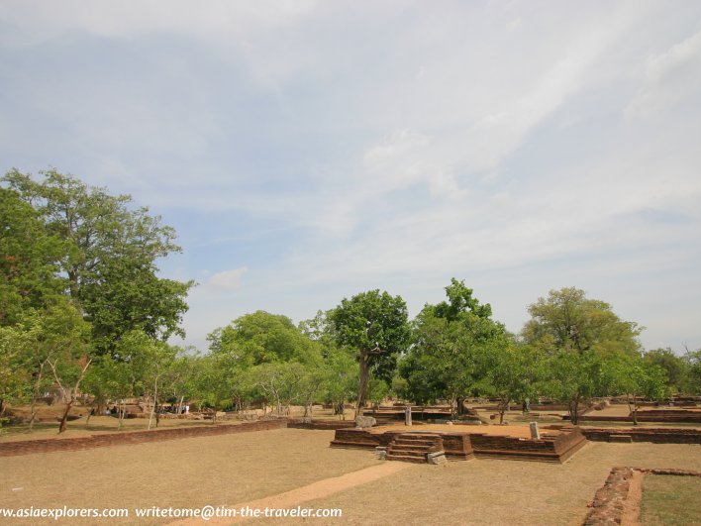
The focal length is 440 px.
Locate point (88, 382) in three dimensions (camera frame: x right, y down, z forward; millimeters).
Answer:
(-17192, 7905, 29714)

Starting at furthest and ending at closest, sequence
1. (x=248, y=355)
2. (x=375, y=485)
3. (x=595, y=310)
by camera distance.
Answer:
(x=595, y=310) > (x=248, y=355) > (x=375, y=485)

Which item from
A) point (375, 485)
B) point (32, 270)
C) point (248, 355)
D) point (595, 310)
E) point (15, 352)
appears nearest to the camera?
point (375, 485)

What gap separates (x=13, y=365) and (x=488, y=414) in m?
35.2

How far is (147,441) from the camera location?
886 inches

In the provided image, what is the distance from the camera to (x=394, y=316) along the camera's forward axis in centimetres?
3640

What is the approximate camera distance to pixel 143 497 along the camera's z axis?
11092 millimetres

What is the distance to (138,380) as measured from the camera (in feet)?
91.5

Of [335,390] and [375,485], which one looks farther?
[335,390]

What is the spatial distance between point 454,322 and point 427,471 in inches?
724

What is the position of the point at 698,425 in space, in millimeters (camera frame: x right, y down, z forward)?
(22410, 10466, 27860)

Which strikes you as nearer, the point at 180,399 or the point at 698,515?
the point at 698,515

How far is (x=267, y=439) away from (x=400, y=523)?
685 inches

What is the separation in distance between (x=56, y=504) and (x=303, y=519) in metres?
5.94

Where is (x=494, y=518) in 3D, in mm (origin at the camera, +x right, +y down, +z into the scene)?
(2958, 5235, 8989)

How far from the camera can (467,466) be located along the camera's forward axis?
50.9 ft

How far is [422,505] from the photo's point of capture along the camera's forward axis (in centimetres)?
1011

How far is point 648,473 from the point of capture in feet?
42.4

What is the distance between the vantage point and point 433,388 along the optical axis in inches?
1237

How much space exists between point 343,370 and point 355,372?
1.23 meters

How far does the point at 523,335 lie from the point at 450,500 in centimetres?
5716

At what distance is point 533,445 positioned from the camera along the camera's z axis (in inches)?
641

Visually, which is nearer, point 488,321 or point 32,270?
point 32,270
